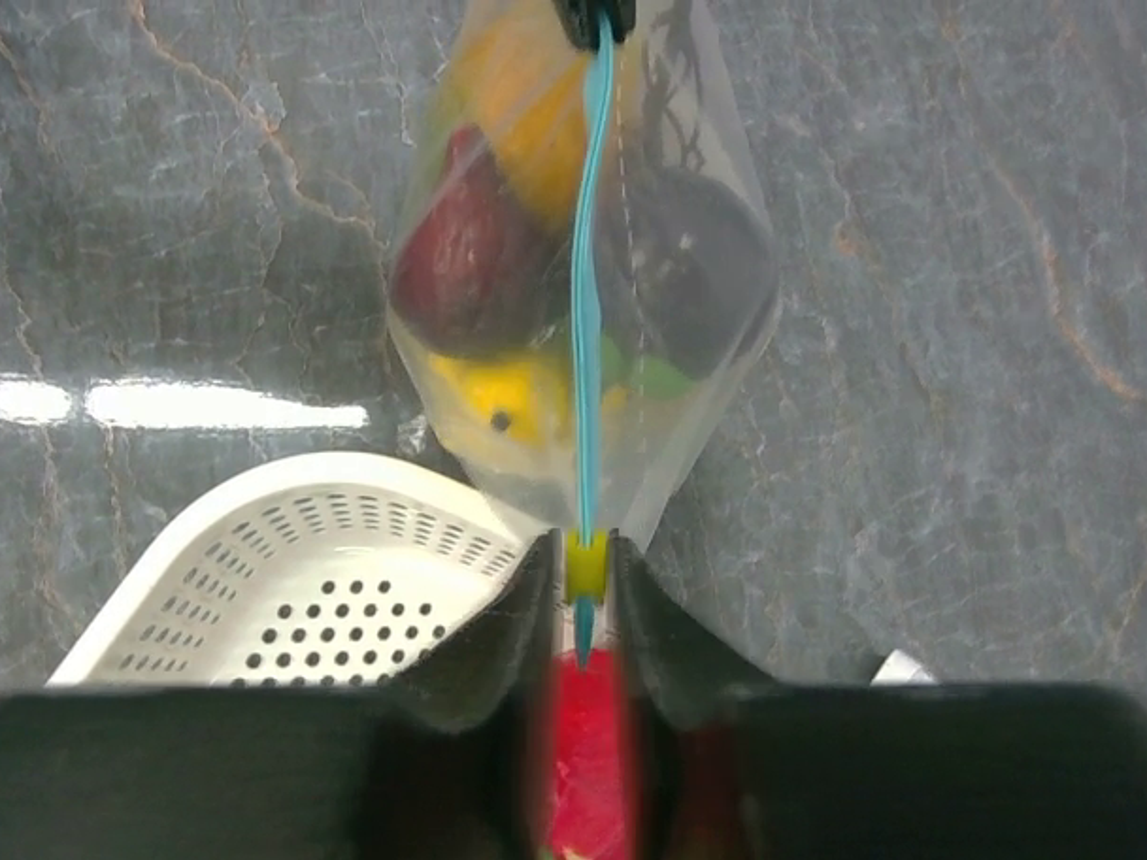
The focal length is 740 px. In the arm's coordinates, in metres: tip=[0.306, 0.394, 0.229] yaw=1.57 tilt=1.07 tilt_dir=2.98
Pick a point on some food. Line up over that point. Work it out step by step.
Food: at (470, 291)
Going straight down, the gripper lands at: (585, 557)
Error right in the image ≈ -0.019 m
Error up in the image ≈ 0.079 m
Image right, in the arm's axes = (cos(yaw), sin(yaw)) = (cos(1.57), sin(1.57)) = (0.001, 1.000)
Image up, in the arm's axes = (-sin(yaw), cos(yaw)) = (-1.000, 0.001)
Move = error right × image right + error up × image up = -0.019 × (0.001, 1.000) + 0.079 × (-1.000, 0.001) = (-0.079, -0.019) m
Target = tip + move = (0.306, 0.394) + (-0.079, -0.019) = (0.227, 0.375) m
Distance to move = √((-0.079)² + (-0.019)²) = 0.081 m
Lined up before moving (within 0.02 m)? 0.081 ≥ 0.02, so no
